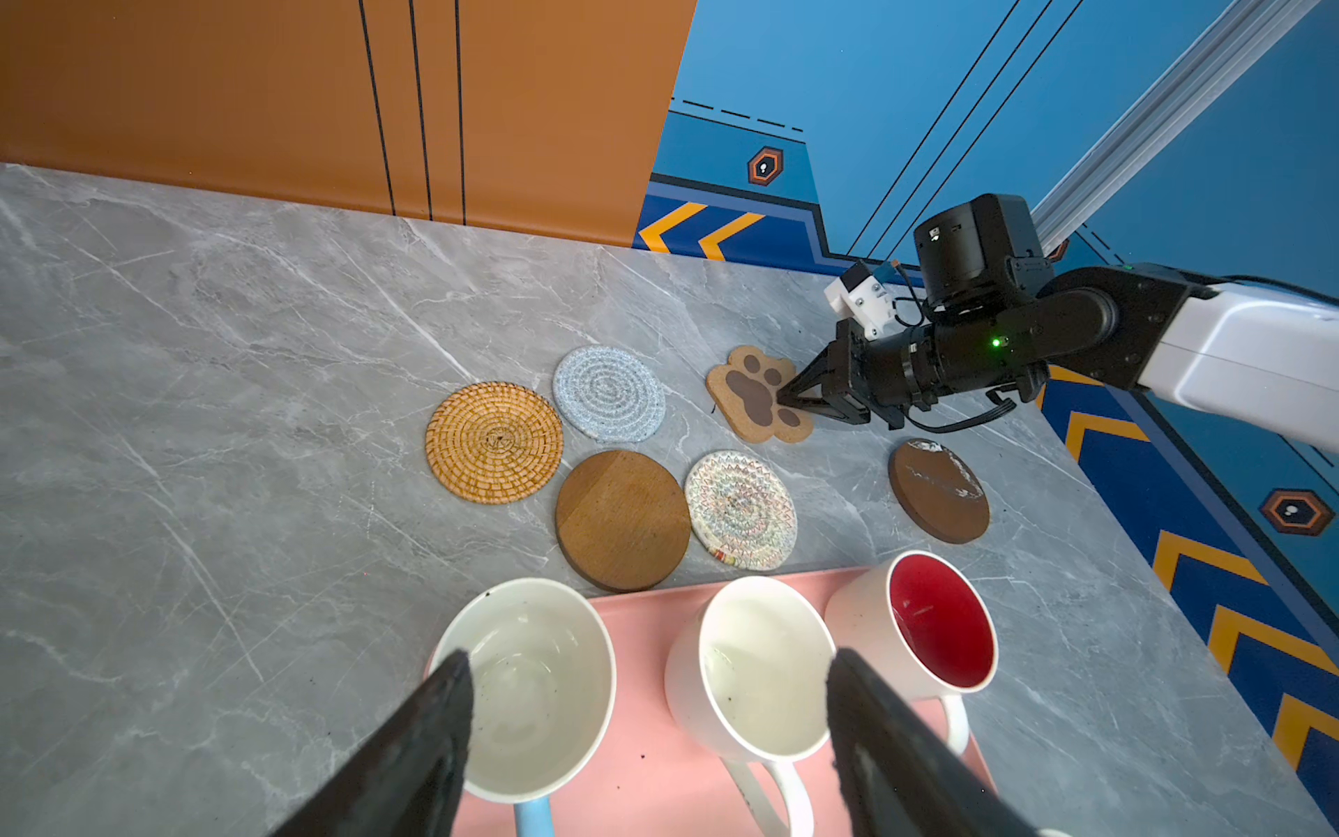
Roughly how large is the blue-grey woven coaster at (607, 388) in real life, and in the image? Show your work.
Actual span ≈ 10.3 cm
Edges: (554, 393), (662, 393)
Apparent span = 662 − 554 = 108 px
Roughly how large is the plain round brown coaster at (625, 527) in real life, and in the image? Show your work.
Actual span ≈ 10.8 cm
Edges: (612, 450), (633, 590)
Apparent span = √((633 − 612)² + (590 − 450)²) = 142 px
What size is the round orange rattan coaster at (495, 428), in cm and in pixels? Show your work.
Actual span ≈ 10.5 cm
Edges: (425, 442), (563, 442)
Apparent span = 563 − 425 = 138 px
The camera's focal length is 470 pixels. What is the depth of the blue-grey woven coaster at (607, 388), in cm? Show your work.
Depth = focal length × actual span ÷ apparent span = 470 × 10.3 ÷ 108 = 44.8 cm
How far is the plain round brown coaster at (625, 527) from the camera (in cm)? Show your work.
Depth = focal length × actual span ÷ apparent span = 470 × 10.8 ÷ 142 = 35.7 cm
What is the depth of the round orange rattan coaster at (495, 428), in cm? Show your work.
Depth = focal length × actual span ÷ apparent span = 470 × 10.5 ÷ 138 = 35.8 cm
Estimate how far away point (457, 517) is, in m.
0.343
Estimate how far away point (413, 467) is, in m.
0.355
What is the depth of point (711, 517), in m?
0.397
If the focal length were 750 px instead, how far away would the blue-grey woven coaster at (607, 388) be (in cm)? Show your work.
Depth = focal length × actual span ÷ apparent span = 750 × 10.3 ÷ 108 = 71.5 cm
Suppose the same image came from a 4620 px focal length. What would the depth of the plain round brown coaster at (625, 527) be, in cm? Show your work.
Depth = focal length × actual span ÷ apparent span = 4620 × 10.8 ÷ 142 = 351.4 cm
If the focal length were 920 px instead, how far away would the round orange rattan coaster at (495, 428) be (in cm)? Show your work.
Depth = focal length × actual span ÷ apparent span = 920 × 10.5 ÷ 138 = 70.0 cm
